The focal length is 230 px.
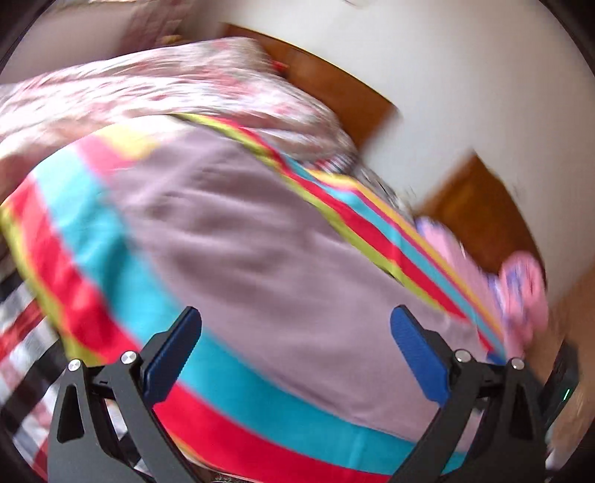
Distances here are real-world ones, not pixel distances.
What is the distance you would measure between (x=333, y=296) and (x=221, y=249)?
0.396ft

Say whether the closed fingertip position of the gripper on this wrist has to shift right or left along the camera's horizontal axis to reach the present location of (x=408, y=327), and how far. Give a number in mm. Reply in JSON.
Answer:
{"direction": "right", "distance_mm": 50}

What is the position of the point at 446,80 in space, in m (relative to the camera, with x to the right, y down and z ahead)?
(1.018, -1.126, 1.006)

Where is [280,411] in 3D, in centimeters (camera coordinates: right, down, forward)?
(-1.3, 13.1, 14.7)

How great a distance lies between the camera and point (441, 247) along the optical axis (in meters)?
1.121

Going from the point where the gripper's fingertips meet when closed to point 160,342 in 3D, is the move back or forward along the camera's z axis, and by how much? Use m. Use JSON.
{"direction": "back", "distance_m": 0.055}

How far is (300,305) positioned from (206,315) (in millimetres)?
84

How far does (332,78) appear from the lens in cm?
125.4

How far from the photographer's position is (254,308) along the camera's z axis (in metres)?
0.174

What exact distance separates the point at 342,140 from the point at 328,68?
1.846 ft

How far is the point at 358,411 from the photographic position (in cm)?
16.8

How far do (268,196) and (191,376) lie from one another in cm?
18.5

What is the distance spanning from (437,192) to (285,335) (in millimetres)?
1687

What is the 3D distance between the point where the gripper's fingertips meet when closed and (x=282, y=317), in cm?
6.1

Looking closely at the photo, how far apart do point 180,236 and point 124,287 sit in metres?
0.065

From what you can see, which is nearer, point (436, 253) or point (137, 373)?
point (137, 373)

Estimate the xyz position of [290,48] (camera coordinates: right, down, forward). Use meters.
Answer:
(-0.046, -1.401, 1.193)

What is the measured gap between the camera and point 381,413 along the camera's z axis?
0.175 meters

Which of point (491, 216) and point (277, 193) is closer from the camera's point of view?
point (277, 193)

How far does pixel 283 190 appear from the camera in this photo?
250 millimetres

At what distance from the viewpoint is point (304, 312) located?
200mm

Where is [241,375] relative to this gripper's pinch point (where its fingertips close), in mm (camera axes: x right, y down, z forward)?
(-41, 63, 20)

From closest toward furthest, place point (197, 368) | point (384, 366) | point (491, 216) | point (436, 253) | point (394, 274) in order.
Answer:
point (197, 368)
point (384, 366)
point (394, 274)
point (436, 253)
point (491, 216)

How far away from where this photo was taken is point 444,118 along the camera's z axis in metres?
1.168

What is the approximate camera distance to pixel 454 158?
1283 millimetres

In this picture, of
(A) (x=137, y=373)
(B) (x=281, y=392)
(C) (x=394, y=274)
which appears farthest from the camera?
(C) (x=394, y=274)

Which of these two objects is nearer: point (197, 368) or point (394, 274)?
point (197, 368)
